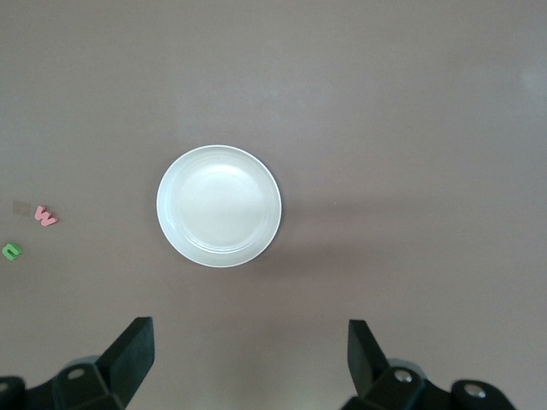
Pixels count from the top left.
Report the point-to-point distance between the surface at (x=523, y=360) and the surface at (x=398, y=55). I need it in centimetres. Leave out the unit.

56.1

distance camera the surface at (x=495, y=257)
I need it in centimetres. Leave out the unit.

55.1

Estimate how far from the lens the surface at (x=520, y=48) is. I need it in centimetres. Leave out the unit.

49.8

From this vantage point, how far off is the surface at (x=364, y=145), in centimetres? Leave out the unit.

52.6

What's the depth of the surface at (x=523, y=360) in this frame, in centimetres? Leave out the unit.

57.4

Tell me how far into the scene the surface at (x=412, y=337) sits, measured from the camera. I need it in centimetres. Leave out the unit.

57.5

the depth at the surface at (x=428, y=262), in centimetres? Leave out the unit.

55.4

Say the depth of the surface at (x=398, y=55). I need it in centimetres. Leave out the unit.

50.3

